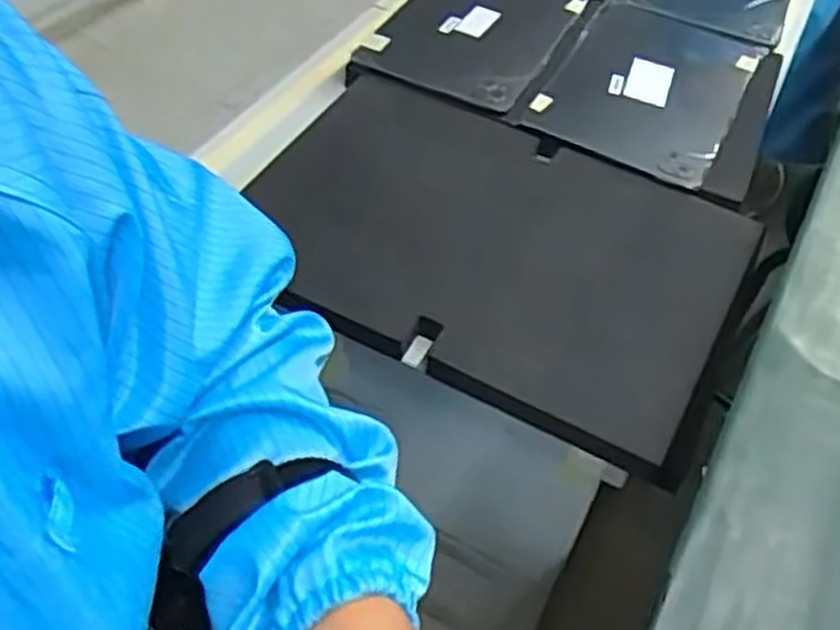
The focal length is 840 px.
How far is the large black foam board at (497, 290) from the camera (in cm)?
68.4
